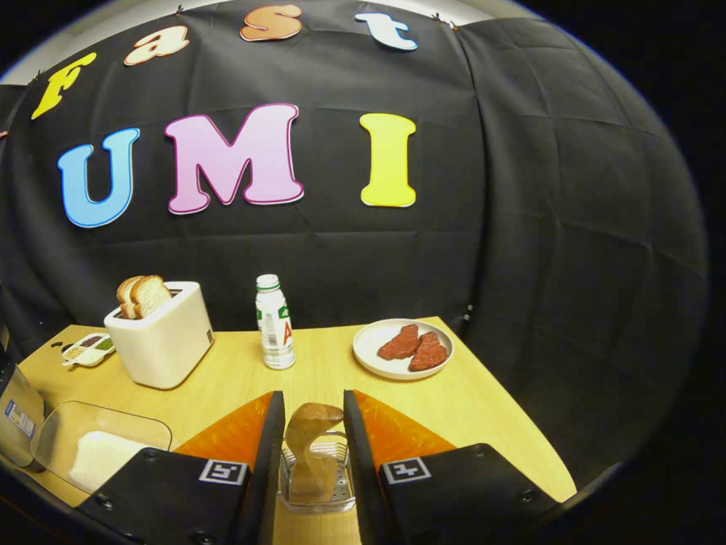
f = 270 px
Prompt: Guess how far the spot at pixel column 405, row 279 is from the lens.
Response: 80.0 centimetres

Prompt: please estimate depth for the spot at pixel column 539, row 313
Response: 67.8 centimetres

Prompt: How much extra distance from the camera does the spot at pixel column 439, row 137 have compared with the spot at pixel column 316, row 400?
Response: 32.5 centimetres

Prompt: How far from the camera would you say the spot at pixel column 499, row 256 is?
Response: 78.2 centimetres

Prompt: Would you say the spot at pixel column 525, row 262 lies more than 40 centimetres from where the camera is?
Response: yes

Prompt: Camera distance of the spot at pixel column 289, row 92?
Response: 56.1 centimetres

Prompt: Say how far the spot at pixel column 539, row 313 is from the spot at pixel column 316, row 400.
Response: 68.0 centimetres

